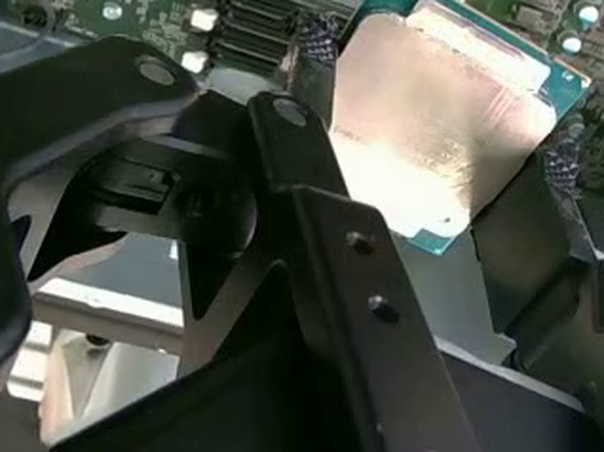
**Compute the depth of the point at (33, 143) in camera coordinates.**
About 8.5 centimetres.

**how far between the point at (33, 143) and the point at (183, 190)**
About 2.6 centimetres.

**What's the z-distance of the point at (183, 190) from the camera?**
About 10.8 centimetres.

**At what distance from the camera does the point at (502, 308) appear?**
About 13.3 centimetres.

